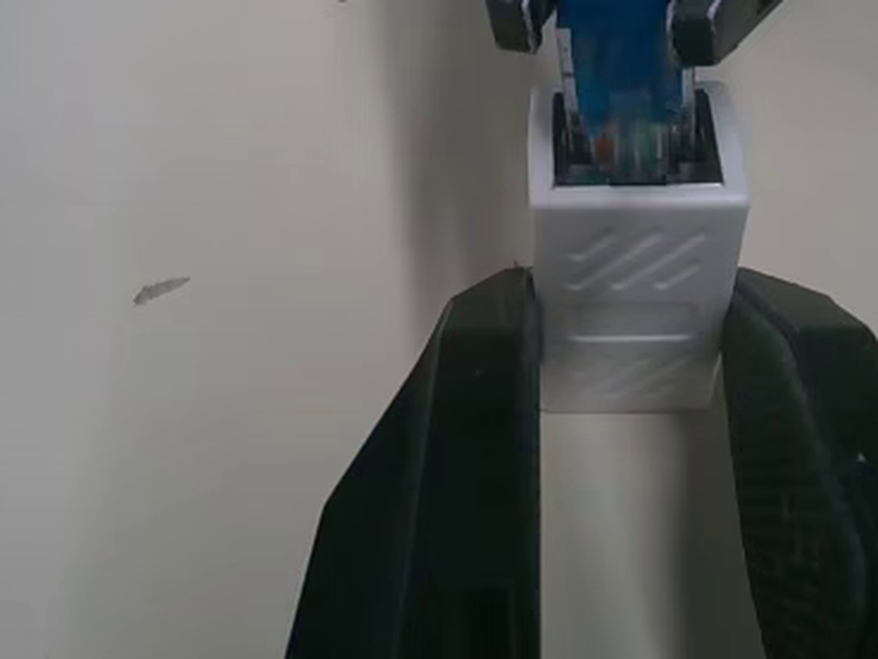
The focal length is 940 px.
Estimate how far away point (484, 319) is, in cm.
8.1
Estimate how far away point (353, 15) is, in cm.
16.4
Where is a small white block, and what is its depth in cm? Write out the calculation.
Location: (634, 267)
Edge pixels: (534, 253), (741, 244)
Apparent size = √((741 - 534)² + (253 - 244)²) = 207 px
Physical size ≈ 1.9 cm
Distance = focal length × physical size / apparent size = 940 × 1.9 / 207 = 8.6 cm
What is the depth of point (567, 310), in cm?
9.3
